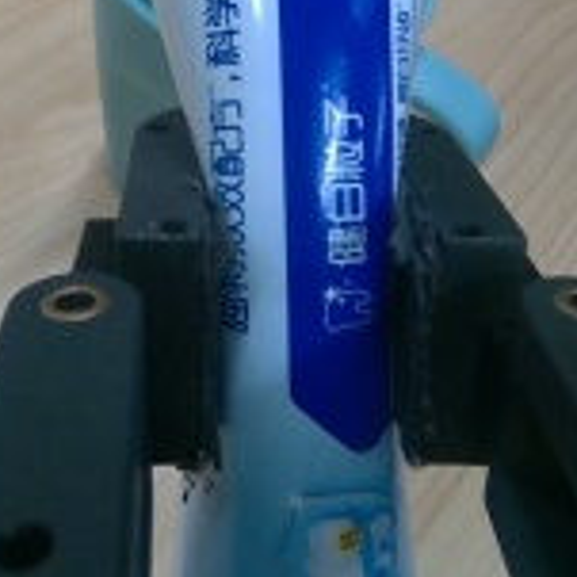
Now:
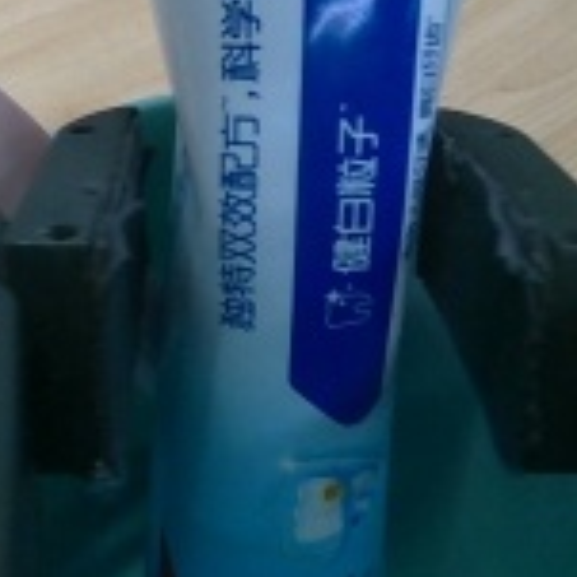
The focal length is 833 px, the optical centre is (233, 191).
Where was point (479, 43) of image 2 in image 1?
out of view
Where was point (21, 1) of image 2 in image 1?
out of view
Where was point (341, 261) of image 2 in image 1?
moved
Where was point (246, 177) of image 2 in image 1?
moved
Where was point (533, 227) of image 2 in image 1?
on the gripper
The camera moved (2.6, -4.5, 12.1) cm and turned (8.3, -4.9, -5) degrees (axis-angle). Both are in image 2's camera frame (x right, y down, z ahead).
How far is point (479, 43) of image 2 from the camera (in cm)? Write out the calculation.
Match in image 1: out of view, so can't triangulate
Estimated depth ~ 30.0 cm
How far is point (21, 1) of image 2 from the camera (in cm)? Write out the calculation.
Match in image 1: out of view, so can't triangulate
Estimated depth ~ 27.9 cm
